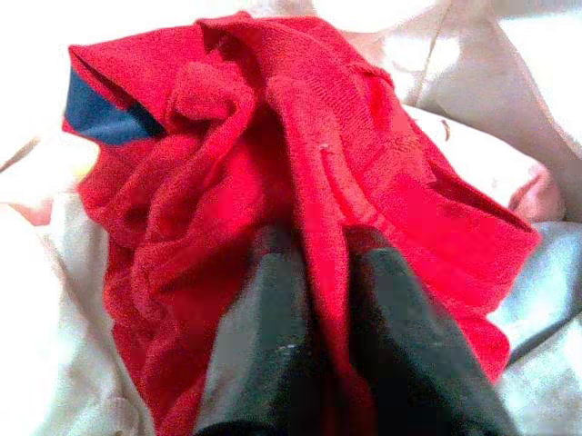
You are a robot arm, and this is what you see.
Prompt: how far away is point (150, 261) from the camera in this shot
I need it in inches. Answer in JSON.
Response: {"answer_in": 3.8}

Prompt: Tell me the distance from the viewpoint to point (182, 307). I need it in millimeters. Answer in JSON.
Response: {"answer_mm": 92}

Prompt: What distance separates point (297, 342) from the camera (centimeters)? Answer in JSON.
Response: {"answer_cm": 5.5}

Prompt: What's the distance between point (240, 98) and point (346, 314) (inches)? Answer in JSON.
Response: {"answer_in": 2.3}

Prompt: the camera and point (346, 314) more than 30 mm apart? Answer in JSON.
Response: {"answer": true}

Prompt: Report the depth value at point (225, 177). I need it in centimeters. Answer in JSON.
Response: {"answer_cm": 9.5}

